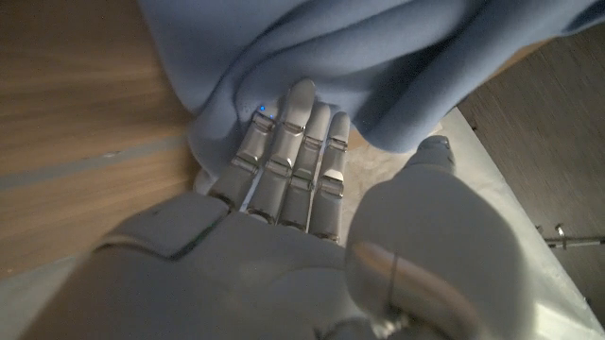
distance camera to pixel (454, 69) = 0.120 m
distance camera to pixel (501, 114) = 1.459 m
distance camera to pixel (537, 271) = 0.603 m
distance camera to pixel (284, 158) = 0.115 m
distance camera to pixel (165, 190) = 0.262 m
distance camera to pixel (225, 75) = 0.108 m
